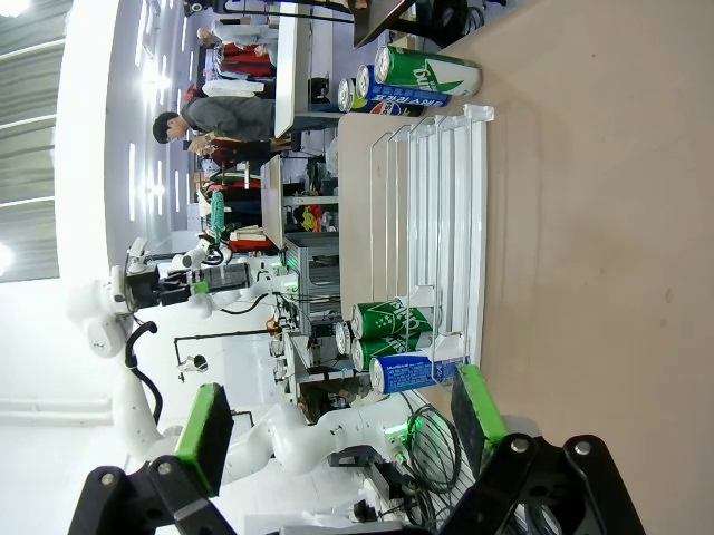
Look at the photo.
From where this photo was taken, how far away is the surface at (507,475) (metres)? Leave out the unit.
0.087
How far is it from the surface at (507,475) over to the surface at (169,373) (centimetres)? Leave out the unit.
407.1
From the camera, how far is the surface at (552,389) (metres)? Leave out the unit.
0.403
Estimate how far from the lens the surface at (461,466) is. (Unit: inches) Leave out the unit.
33.9
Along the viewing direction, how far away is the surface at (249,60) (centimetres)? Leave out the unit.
461.5
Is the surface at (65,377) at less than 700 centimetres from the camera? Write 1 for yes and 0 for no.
1
